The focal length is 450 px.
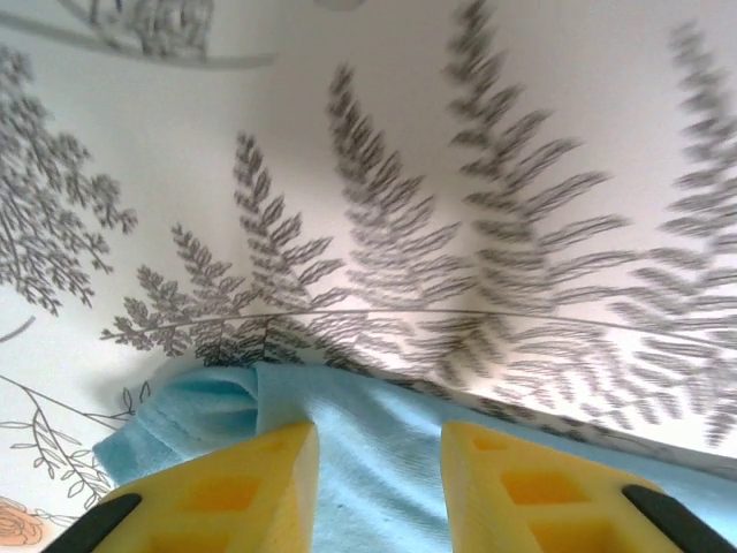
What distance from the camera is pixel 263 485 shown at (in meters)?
0.066

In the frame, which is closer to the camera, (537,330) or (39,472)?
(537,330)

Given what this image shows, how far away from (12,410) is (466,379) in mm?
106

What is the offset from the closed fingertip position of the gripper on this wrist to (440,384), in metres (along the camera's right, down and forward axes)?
(0.013, -0.011, 0.004)

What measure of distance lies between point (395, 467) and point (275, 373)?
33mm

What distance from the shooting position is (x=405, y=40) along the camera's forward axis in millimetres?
61

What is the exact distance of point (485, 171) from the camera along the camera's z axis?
71 mm

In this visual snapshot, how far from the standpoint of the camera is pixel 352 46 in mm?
62

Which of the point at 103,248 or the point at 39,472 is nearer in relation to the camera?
the point at 103,248

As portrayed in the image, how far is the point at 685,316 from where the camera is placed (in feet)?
0.283

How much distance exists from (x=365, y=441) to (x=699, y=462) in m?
0.086

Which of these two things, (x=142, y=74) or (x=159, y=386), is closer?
(x=142, y=74)

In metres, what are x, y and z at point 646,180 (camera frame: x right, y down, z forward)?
(0.044, -0.016, 0.071)

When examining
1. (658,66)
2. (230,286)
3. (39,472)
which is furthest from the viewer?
(39,472)

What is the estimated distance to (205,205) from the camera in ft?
0.247

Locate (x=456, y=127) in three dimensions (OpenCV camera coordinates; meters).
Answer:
(0.013, -0.023, 0.068)

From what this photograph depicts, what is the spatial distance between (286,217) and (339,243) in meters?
0.010

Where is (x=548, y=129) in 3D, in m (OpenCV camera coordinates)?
(0.027, -0.022, 0.067)

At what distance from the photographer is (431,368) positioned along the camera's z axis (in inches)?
3.73

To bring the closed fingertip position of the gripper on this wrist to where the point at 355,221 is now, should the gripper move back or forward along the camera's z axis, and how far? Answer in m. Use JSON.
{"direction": "back", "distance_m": 0.017}

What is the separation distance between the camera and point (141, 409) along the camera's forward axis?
9.2 cm

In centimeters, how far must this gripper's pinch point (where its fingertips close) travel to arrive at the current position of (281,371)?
2.6

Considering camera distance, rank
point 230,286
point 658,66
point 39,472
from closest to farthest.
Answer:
1. point 658,66
2. point 230,286
3. point 39,472

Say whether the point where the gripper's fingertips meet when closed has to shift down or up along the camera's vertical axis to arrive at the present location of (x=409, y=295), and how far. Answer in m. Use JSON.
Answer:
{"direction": "up", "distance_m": 0.031}

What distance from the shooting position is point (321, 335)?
0.091 meters

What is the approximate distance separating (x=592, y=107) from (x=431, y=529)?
0.096 meters

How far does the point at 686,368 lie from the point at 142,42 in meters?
0.116
